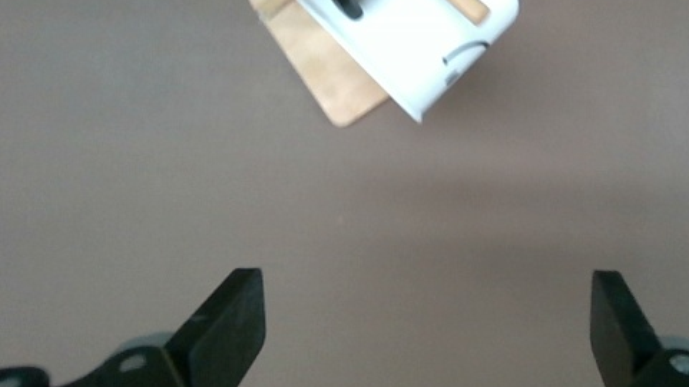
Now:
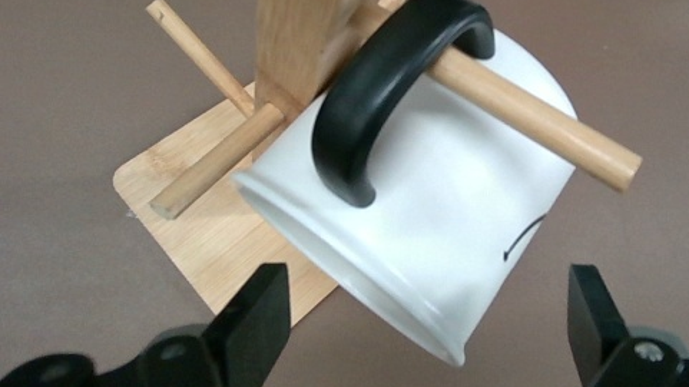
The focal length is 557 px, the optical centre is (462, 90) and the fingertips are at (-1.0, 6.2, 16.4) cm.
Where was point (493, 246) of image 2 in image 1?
[436, 53]
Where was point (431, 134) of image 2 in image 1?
out of view
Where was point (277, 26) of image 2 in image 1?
out of view
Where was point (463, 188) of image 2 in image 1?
[419, 16]
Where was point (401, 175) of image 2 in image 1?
[380, 4]
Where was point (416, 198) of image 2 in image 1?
[389, 18]
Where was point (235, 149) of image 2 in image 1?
out of view
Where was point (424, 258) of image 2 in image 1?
[387, 56]
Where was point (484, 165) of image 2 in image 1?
[430, 6]
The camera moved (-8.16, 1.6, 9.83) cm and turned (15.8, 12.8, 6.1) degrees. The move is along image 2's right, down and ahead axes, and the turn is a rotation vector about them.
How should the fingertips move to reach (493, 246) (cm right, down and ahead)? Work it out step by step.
Match in image 1: (436, 53)
Lens distortion: small
Corrected for the turn = (436, 53) rotated by (-15.8, -12.8, -6.1) degrees = (310, 220)
Parallax in x = 310 - 493 = -183 px
Pixels from centre = 310 - 462 = -152 px
Depth = (focal length * move right - pixels from centre * move ahead) / parallax = (557 * (-8.16) - (-152) * 9.83) / (-183) = (-4545.12 - (-1494.16)) / (-183) = -3050.96 / (-183) = 16.7 cm
Right of the camera = (x - centre x) * depth / focal length = (493 - 462) * 16.7 / 557 = 0.9 cm
Down from the camera = (y - centre y) * depth / focal length = (246 - 90) * 16.7 / 557 = 4.7 cm
From the fingertips = (right, down, depth) - fingertips = (0.9, 4.7, 16.7) - (-1.0, 6.2, 16.4) = (1.9, -1.5, 0.3) cm
Between the fingers? maybe
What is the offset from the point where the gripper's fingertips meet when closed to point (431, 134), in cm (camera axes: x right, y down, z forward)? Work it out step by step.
Match in image 1: out of view, so can't triangulate
Estimated depth ≈ 15.7 cm
Right of the camera = (x - centre x) * depth / focal length = (431 - 462) * 15.7 / 557 = -0.9 cm
Down from the camera = (y - centre y) * depth / focal length = (134 - 90) * 15.7 / 557 = 1.2 cm
From the fingertips = (right, down, depth) - fingertips = (-0.9, 1.2, 15.7) - (-1.0, 6.2, 16.4) = (0.1, -5.0, -0.7) cm
Between the fingers? no
